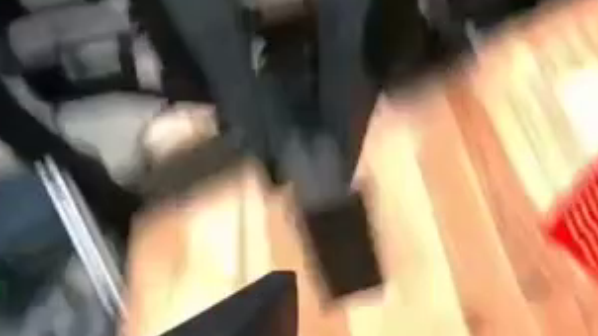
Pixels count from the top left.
So which is further, pixel <563, 208> or pixel <317, 317>?
It would be pixel <317, 317>.

Tell me how far it is between pixel <561, 84> and pixel <462, 68>.
Approximately 0.110 m.

Could you estimate how far pixel <389, 255> is from the camera?
Roughly 0.511 m from the viewpoint.

Would you say pixel <561, 84> sits under 0.8 m away from the camera?
yep

